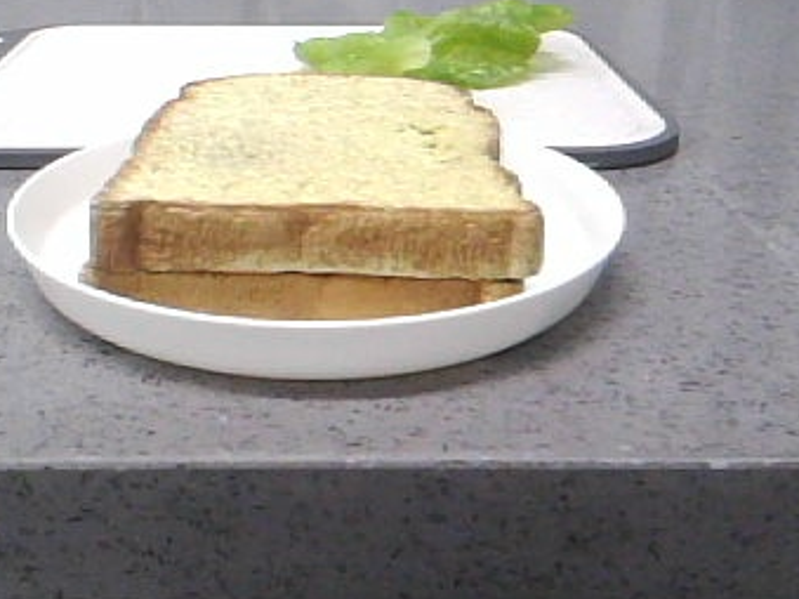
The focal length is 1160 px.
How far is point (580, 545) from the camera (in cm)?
26.7
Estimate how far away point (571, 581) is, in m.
0.272
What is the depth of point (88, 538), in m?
0.266
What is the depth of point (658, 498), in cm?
26.3
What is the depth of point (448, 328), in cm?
27.8
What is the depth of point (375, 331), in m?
0.272
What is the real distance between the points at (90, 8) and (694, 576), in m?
0.692
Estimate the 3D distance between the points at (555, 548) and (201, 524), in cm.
8.2
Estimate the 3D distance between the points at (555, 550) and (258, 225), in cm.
10.7
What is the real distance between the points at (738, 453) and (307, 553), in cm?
10.0
